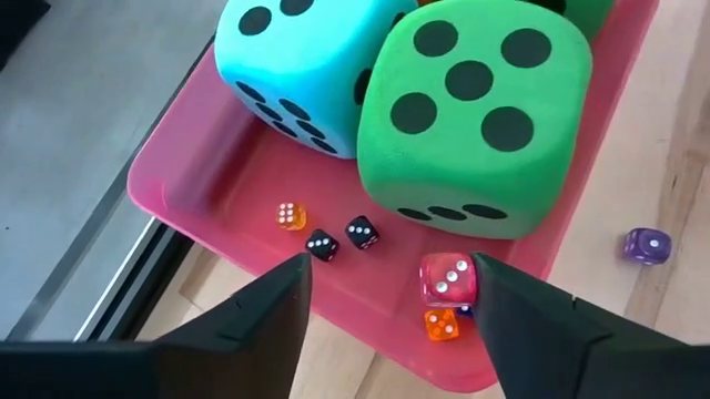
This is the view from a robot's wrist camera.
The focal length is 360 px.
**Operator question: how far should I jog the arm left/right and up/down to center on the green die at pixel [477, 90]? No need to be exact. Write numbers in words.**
Right thirty-two millimetres, up fifty millimetres.

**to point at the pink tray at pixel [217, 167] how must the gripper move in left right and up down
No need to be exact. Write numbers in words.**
Left ninety-seven millimetres, up zero millimetres.

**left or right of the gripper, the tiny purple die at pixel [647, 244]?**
Right.

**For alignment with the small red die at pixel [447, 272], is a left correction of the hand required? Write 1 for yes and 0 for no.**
0

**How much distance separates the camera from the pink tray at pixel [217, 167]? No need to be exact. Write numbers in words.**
Two hundred twenty-two millimetres.

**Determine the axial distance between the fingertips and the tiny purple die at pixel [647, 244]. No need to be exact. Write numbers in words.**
Forty-seven millimetres.

